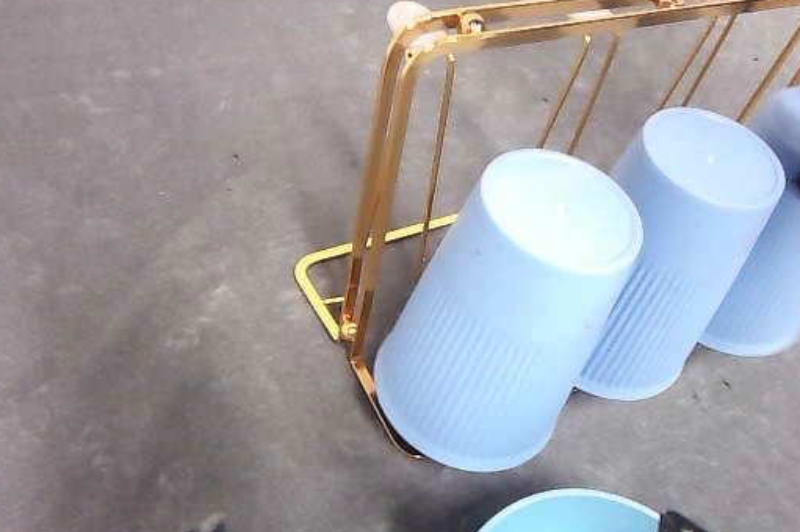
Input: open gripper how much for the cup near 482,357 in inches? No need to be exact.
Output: 3 in.
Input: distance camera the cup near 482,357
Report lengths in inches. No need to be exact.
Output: 10 in.
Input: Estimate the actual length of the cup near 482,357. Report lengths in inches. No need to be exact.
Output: 5 in.
